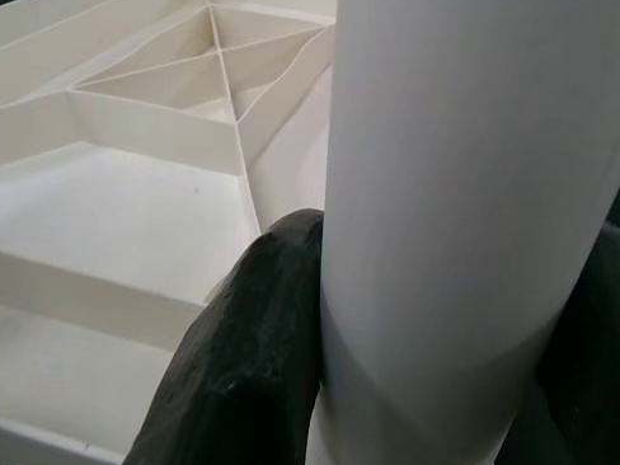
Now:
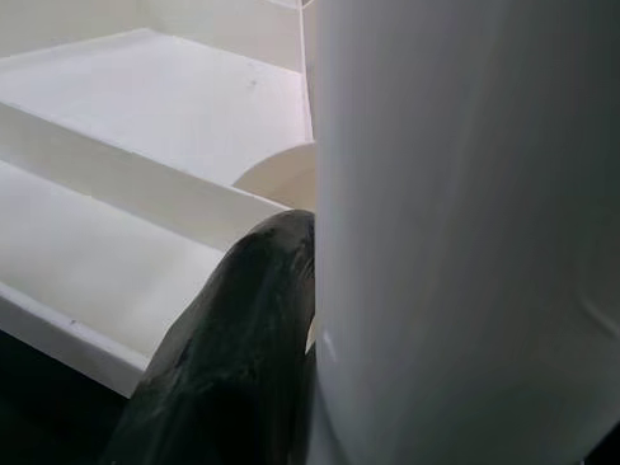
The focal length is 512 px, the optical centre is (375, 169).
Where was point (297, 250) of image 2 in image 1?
on the gripper
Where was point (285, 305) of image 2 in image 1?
on the gripper
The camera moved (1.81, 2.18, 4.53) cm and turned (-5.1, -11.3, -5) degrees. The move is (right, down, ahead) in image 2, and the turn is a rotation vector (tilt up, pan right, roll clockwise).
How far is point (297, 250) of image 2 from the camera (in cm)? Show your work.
Same point in image 1: it moves with the camera, so can't triangulate
Depth by eye: about 7.4 cm
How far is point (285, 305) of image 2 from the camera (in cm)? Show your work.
Same point in image 1: it moves with the camera, so can't triangulate
Depth by eye: about 6.6 cm
